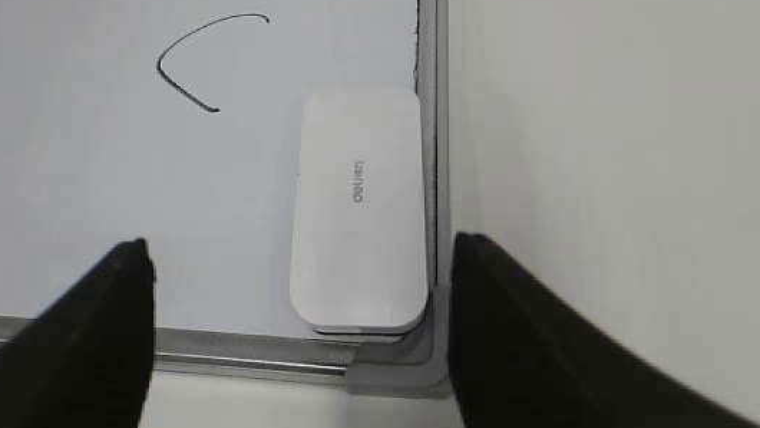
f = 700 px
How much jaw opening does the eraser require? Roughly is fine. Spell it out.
six centimetres
